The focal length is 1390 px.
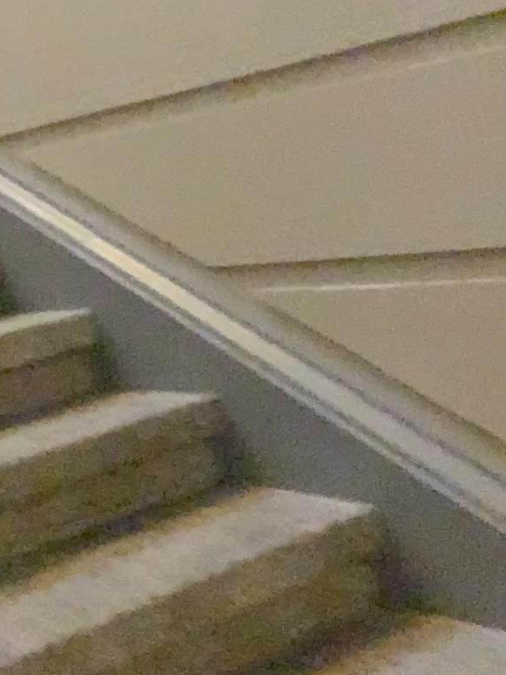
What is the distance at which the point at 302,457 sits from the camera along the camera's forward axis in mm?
2204

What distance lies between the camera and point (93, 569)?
2.01 metres

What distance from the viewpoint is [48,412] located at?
2.41m

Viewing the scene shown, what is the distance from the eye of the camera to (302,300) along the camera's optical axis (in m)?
2.19

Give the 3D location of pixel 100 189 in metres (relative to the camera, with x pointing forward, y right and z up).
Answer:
(2.57, -0.28, 0.27)

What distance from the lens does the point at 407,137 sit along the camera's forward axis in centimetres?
195

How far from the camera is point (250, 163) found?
222cm

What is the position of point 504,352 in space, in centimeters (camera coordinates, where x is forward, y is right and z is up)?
(191, 34, -2)

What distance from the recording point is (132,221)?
251 centimetres

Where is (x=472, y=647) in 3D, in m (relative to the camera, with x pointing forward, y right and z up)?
(1.91, 0.29, -0.41)

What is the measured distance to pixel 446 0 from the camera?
1.84 meters

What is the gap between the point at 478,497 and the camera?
1945mm
